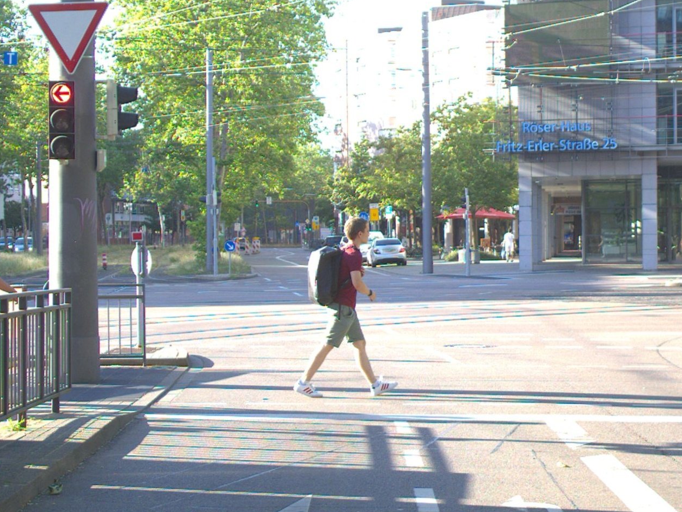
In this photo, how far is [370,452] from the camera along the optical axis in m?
13.1

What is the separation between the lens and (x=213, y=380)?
19715mm

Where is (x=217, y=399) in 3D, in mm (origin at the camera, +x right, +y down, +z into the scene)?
(-1159, 1338, 17404)

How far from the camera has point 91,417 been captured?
14.7 metres

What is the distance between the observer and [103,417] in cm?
1465

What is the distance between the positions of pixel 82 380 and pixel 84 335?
0.37m

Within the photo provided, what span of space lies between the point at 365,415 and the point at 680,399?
3.62 m

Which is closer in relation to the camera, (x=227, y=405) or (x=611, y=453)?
(x=611, y=453)

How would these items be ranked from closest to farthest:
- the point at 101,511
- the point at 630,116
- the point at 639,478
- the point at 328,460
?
the point at 101,511, the point at 639,478, the point at 328,460, the point at 630,116

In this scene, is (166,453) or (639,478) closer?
(639,478)

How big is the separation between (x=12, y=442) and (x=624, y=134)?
62.7m

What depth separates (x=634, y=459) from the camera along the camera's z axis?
12.8m

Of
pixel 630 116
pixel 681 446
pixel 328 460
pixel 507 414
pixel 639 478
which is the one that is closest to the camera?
pixel 639 478

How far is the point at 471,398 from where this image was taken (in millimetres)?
17698

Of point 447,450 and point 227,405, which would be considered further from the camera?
point 227,405

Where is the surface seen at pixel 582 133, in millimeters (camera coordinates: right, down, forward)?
(9908, -4965, 75828)

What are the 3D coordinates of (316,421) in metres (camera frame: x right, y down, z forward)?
(-0.20, 1.36, 15.23)

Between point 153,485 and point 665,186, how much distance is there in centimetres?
6475

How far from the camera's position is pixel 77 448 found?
12318mm

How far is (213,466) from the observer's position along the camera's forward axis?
12.3m

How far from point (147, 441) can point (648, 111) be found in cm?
6293

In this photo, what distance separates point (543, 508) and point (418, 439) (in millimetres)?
3507

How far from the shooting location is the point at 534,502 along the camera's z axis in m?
10.7
